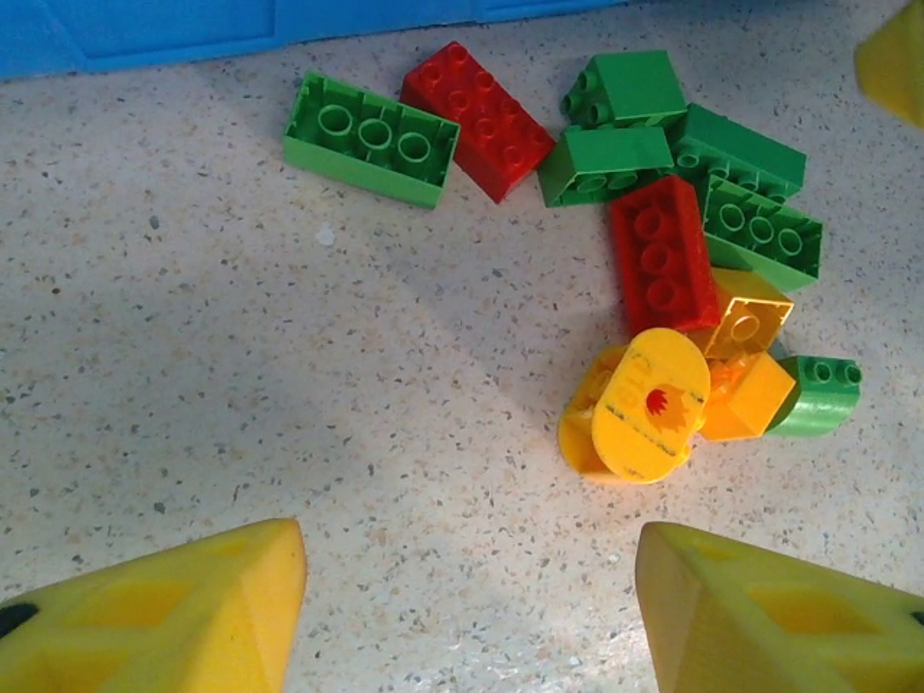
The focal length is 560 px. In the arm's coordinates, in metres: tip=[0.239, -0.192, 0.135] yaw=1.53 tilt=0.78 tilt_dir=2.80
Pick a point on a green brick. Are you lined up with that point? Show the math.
Green brick: at (351, 136)
Where the gripper would land if it went straight down: (378, 520)
Offset right in the picture ≈ -0.020 m
Offset up in the picture ≈ 0.144 m
Picture right, in the arm's axes = (cos(yaw), sin(yaw)) = (cos(1.53), sin(1.53)) = (0.041, 0.999)
Picture up, in the arm's axes = (-sin(yaw), cos(yaw)) = (-0.999, 0.041)
Move = offset right * picture right + offset up * picture up = -0.020 * (0.041, 0.999) + 0.144 * (-0.999, 0.041) = (-0.145, -0.014) m
New position = tip + move = (0.239, -0.192) + (-0.145, -0.014) = (0.094, -0.206) m
Distance to move = sqrt((-0.145)^2 + (-0.014)^2) = 0.146 m
Lined up (within 0.02 m)? 0.146 >= 0.02, so no
